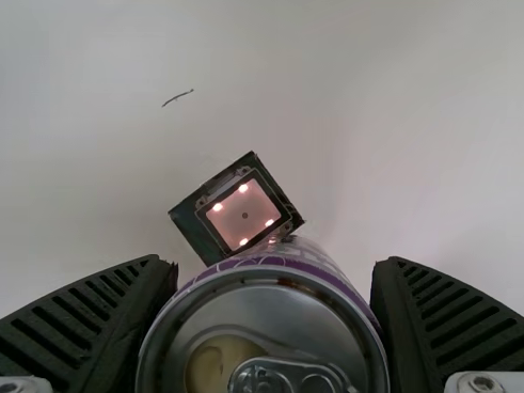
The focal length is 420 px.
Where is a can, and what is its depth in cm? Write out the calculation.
Location: (263, 381)
Edge pixels: (139, 364), (385, 364)
Span in the image = 385 - 139 = 246 px
Actual span ≈ 5.4 cm
Depth = focal length × actual span / span in the image = 420 × 5.4 / 246 = 9.2 cm
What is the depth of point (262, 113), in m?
0.274
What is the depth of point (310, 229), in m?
0.280
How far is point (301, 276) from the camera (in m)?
0.094
